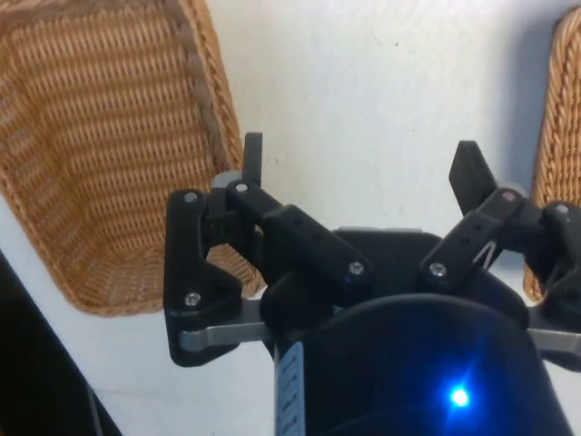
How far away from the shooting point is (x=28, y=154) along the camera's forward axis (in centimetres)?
45.6

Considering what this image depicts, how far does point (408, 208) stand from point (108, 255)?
0.989 ft

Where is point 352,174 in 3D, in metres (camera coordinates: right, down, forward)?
(0.057, -0.050, 0.520)

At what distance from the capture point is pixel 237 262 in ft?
1.732

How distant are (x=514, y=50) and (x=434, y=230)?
7.38 inches

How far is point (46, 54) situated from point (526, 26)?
1.238ft

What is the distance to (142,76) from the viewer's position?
0.443 meters

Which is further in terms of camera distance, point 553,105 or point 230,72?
point 230,72

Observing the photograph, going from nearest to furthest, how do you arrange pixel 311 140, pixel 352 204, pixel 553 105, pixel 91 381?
pixel 553 105, pixel 311 140, pixel 352 204, pixel 91 381

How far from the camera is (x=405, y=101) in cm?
47.6

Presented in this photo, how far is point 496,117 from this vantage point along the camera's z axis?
49.0 cm

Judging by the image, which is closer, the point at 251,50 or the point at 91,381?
the point at 251,50

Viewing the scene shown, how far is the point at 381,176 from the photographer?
0.523 m

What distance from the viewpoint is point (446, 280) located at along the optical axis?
13.8cm

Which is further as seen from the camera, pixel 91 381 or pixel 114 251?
pixel 91 381

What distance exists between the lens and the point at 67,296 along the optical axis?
51.5cm

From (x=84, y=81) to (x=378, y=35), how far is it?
0.776 feet

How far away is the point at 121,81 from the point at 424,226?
12.46 inches

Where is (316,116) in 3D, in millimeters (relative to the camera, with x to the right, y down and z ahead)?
(21, -97, 482)

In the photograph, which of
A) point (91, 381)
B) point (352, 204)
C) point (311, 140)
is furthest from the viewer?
point (91, 381)

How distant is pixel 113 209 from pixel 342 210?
22.0 centimetres

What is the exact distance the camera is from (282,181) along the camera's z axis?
52.1cm

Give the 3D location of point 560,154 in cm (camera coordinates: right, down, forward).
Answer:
(21.5, -5.8, 44.7)
